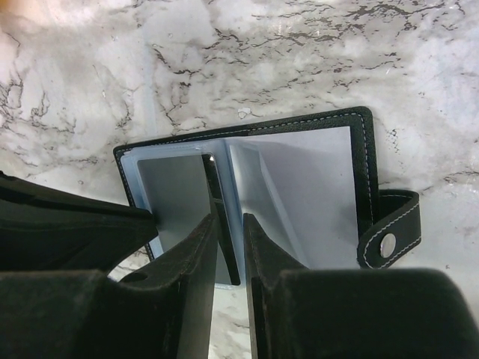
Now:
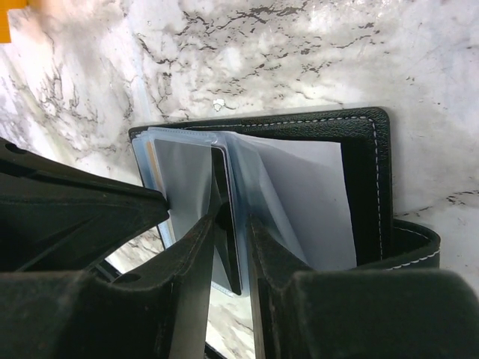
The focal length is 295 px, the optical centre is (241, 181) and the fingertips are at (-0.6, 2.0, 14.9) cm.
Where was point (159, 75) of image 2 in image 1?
[174, 84]
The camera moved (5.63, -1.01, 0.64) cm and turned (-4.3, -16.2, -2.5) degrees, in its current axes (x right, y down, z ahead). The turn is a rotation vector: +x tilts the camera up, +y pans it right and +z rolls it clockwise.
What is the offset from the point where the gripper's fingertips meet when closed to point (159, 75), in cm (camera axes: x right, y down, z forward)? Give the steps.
Same point in image 1: (174, 84)
Lens distortion: small
With the camera's turn undone = (174, 84) rotated by (4.3, 16.2, 2.5) degrees = (263, 60)
Disparity in x = 263 - 159 = 104 px
Pixels from centre = 263 - 241 = 22 px
Depth = (focal length * move right - pixels from centre * move ahead) / disparity = (295 * 5.63 - 22 * 0.64) / 104 = (1660.85 - 14.08) / 104 = 1646.77 / 104 = 15.8 cm
Right of the camera = (x - centre x) * depth / focal length = (159 - 241) * 15.8 / 295 = -4.4 cm
Down from the camera = (y - centre y) * depth / focal length = (75 - 181) * 15.8 / 295 = -5.7 cm
Offset = (right, down, depth) - fingertips = (-4.4, -5.7, 15.8) - (-0.6, 2.0, 14.9) = (-3.8, -7.7, 0.9) cm
Between the fingers? no
